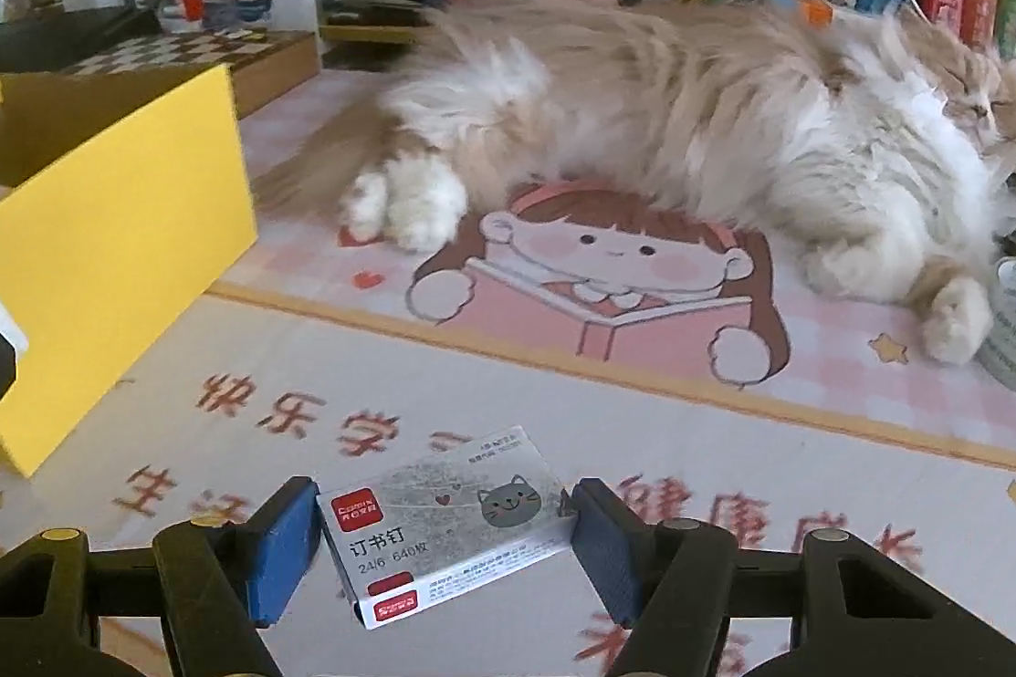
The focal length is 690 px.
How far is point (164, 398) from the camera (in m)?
0.312
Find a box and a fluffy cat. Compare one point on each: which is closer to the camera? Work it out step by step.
Box: at (419, 536), depth ≈ 13.0 cm
Fluffy cat: at (844, 137), depth ≈ 36.3 cm
Comparison: 13.0 < 36.3
Closer to the camera: box
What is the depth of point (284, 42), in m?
0.627
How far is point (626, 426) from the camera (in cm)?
28.9
